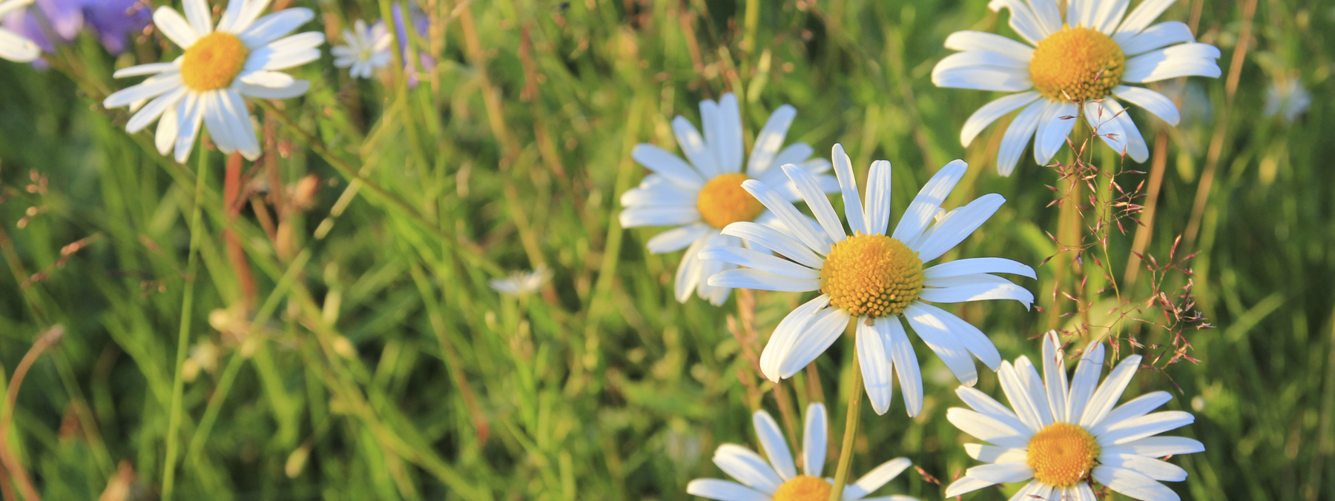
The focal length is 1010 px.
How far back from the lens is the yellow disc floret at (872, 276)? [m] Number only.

0.145

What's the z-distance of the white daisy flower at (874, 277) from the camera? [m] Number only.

0.145

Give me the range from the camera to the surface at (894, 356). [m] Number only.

0.144

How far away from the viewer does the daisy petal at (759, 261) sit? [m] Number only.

0.146

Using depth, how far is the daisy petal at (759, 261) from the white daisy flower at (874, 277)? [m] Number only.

0.017

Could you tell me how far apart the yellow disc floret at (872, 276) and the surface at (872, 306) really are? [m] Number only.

0.004

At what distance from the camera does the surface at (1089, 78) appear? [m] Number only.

0.169

